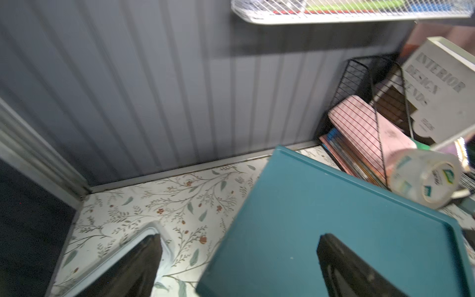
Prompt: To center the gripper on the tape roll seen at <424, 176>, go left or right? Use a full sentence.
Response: Measured against the claw, the tape roll seen at <424, 176> lies right.

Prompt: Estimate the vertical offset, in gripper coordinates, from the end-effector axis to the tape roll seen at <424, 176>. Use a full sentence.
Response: The up/down offset of the tape roll seen at <424, 176> from the tool axis, in the gripper's own frame, is 10 cm down.

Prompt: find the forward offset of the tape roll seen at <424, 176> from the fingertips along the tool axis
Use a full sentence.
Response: The remaining forward travel before the fingers are even with the tape roll seen at <424, 176> is 19 cm.

